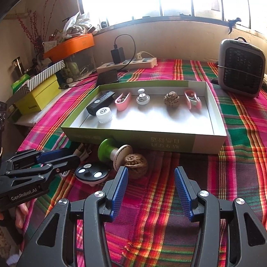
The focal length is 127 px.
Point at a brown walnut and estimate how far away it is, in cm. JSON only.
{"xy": [135, 163], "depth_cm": 13.2}
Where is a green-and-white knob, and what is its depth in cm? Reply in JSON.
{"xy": [113, 153], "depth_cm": 14.1}
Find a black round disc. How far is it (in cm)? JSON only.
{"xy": [92, 175], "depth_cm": 12.9}
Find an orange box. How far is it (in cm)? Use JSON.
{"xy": [71, 45], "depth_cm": 35.8}
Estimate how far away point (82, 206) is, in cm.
6.8
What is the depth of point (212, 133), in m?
0.17
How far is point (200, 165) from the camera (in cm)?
14.3
